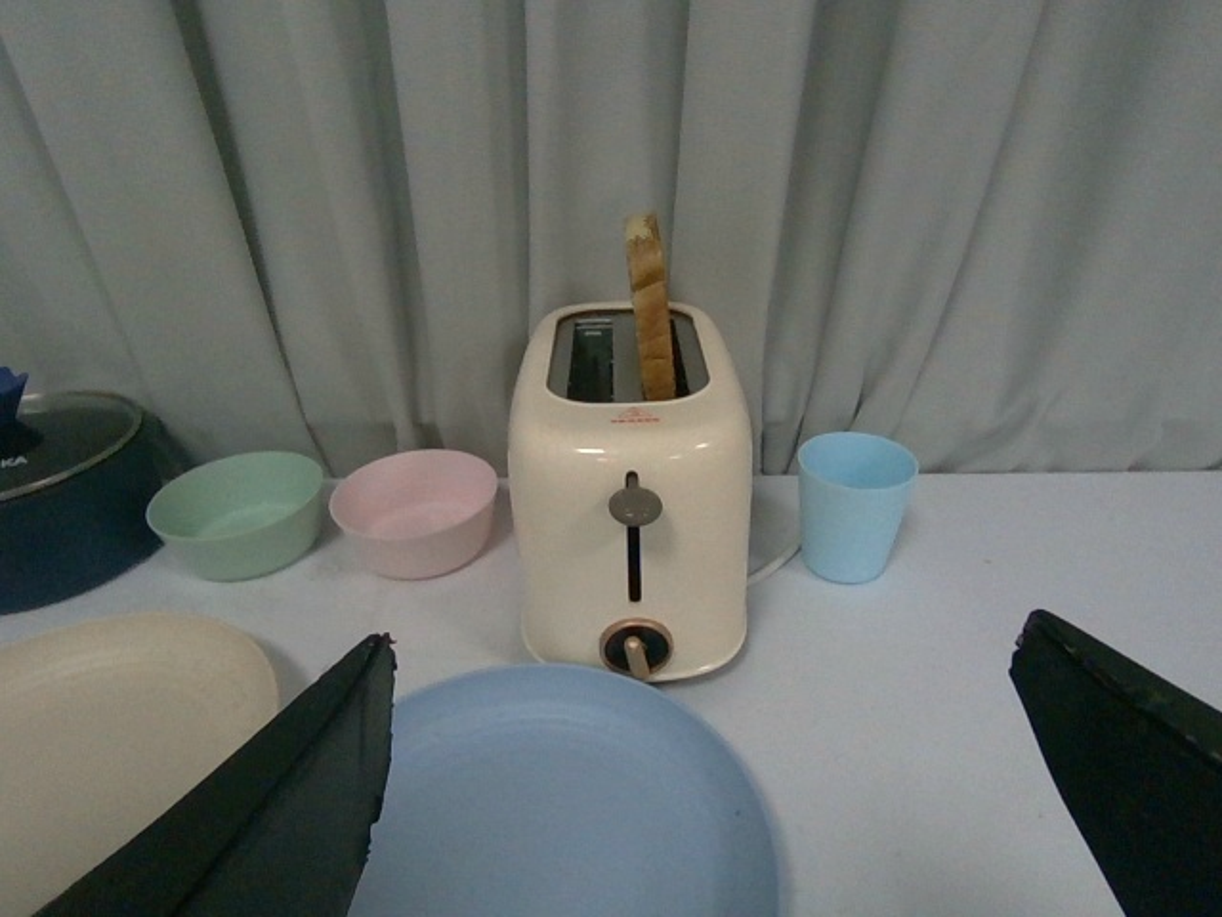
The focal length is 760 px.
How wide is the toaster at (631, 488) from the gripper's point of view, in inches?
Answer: Probably around 4.8 in.
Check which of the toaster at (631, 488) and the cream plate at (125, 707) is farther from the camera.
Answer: The cream plate, I'd say.
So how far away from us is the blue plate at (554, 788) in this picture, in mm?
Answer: 371 mm.
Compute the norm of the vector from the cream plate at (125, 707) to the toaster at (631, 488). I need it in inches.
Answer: Estimated: 12.4 in.
